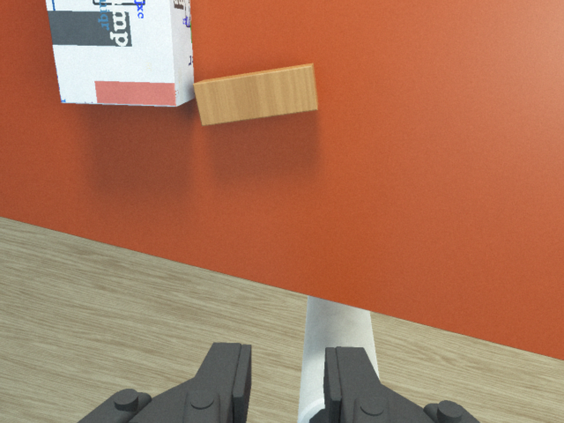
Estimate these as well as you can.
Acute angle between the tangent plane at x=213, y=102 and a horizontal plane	0°
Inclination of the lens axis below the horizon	68°
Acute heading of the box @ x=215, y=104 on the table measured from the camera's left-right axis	9°
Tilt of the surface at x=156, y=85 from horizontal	0°
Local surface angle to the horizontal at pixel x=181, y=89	90°
